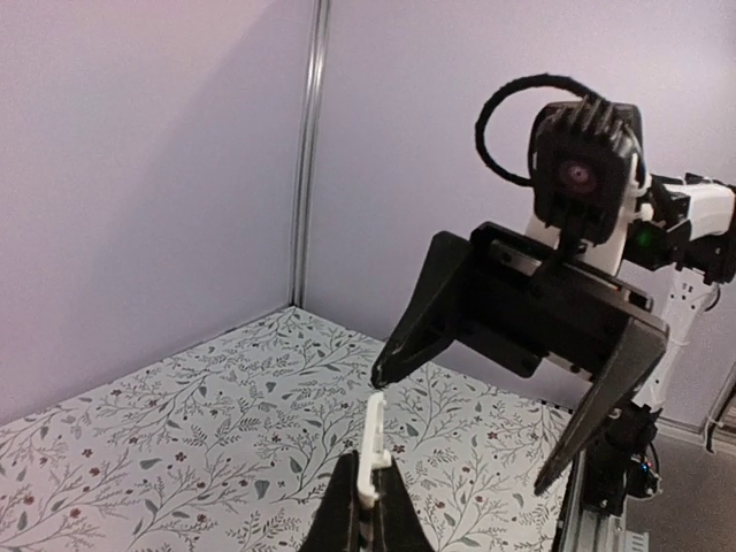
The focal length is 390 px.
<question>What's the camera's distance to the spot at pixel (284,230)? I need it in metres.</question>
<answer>That's 0.921 metres.</answer>
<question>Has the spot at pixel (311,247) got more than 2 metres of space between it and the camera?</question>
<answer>No.</answer>
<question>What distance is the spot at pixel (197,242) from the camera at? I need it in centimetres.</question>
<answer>70.4 centimetres or so.</answer>
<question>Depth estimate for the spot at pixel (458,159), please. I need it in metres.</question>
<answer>0.731 metres from the camera.</answer>
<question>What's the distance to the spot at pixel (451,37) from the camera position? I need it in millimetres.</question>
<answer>Its depth is about 671 millimetres.</answer>
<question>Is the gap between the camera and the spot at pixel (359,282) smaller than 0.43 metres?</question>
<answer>No.</answer>
